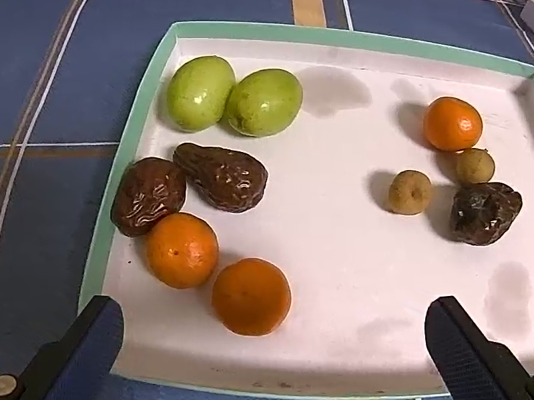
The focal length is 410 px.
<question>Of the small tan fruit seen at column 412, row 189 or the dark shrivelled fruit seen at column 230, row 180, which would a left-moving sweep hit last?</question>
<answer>the dark shrivelled fruit</answer>
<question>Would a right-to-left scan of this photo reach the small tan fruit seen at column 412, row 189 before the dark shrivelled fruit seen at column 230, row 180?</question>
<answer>yes</answer>
